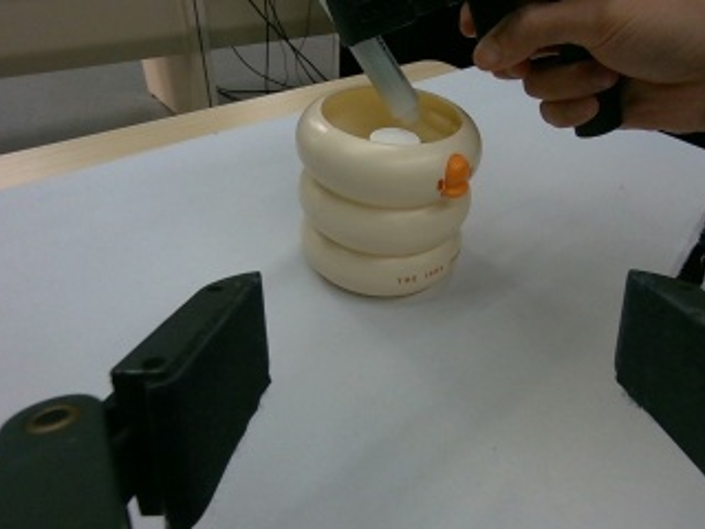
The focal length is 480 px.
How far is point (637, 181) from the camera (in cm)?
43.7
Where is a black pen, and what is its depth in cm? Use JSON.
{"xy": [699, 265], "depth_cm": 33.2}
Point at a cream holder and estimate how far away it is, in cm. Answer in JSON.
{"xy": [384, 192], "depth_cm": 23.5}
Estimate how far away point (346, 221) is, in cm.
25.1
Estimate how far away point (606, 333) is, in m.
0.286
